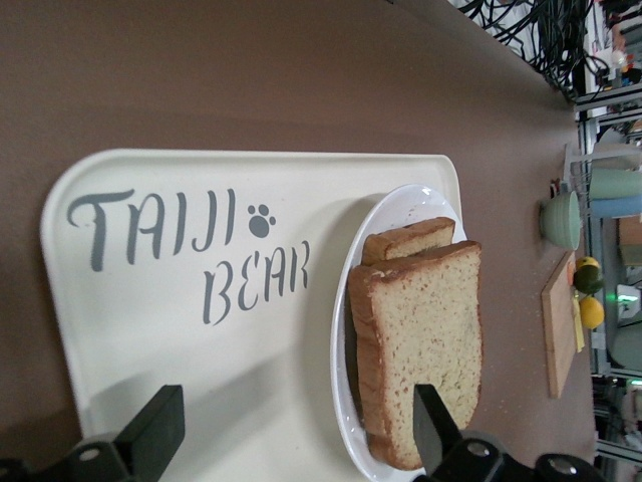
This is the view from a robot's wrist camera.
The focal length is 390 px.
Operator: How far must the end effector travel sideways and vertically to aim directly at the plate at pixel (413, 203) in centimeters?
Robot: right by 8 cm; up by 8 cm
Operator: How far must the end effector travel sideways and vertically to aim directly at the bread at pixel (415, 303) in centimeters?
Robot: right by 7 cm; up by 2 cm
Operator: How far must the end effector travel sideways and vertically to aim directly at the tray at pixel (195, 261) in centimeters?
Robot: left by 5 cm; up by 5 cm
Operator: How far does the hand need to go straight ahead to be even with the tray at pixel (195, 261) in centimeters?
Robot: around 3 cm
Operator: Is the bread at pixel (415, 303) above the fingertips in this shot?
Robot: yes
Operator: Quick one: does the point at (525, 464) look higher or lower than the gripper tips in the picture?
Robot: lower
